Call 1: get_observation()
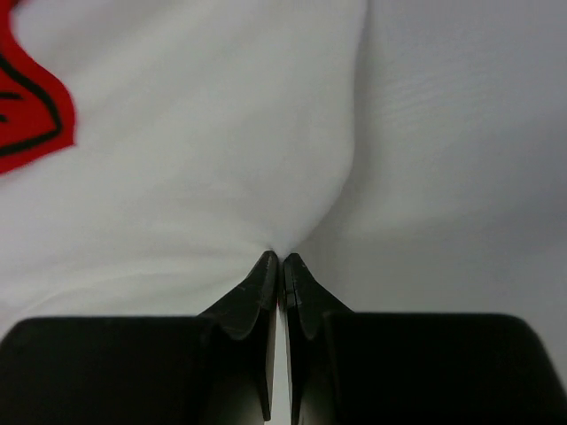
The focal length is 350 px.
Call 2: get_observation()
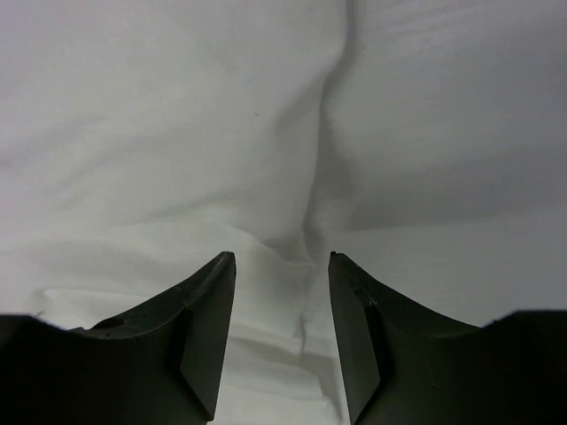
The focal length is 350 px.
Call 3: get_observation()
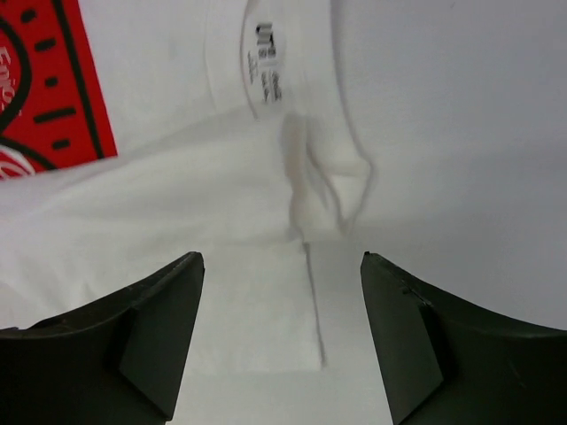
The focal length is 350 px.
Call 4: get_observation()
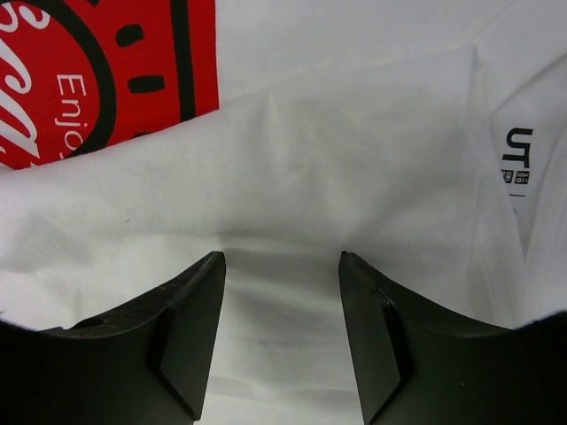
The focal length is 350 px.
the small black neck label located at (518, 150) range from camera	12.5cm
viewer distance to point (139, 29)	13.0cm
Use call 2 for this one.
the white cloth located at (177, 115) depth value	14.6cm
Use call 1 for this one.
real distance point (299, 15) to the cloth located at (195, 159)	9.7cm
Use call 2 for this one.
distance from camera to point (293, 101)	13.7cm
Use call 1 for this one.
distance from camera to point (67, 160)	21.9cm
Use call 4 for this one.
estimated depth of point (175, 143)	13.9cm
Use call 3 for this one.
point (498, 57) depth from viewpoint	20.9cm
